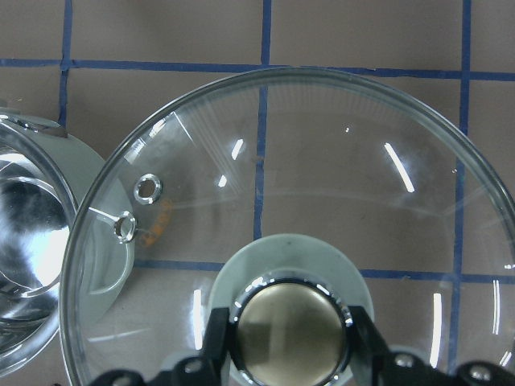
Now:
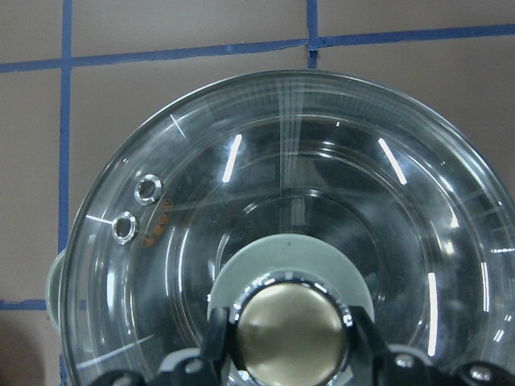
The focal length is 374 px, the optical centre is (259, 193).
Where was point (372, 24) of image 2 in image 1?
[110, 53]
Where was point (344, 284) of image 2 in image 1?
moved
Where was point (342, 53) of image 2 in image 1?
[86, 74]
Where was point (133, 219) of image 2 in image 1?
moved
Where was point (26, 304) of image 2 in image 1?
out of view
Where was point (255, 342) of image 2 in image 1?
moved
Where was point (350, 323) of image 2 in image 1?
moved
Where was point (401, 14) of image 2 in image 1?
[131, 48]
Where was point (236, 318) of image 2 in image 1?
moved
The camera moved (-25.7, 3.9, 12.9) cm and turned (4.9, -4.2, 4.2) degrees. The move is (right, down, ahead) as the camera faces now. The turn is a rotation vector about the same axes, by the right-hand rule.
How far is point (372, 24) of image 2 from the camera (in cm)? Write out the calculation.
Match in image 1: (110, 53)
Lens distortion: small
With the camera's turn undone = (110, 53) rotated by (-4.9, 4.2, -4.2) degrees = (136, 101)
Parallax in x = 136 − 372 = -236 px
Pixels from centre = 136 − 259 = -123 px
Depth = (focal length × move right − pixels from centre × move ahead) ÷ parallax = (374 × (-25.7) − (-123) × 12.9) ÷ (-236) = (-9611.8 − (-1586.7)) ÷ (-236) = -8025.1 ÷ (-236) = 34.0 cm
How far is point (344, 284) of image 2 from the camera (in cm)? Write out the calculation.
Match in image 1: it moved, so can't triangulate
Depth ≈ 15.6 cm
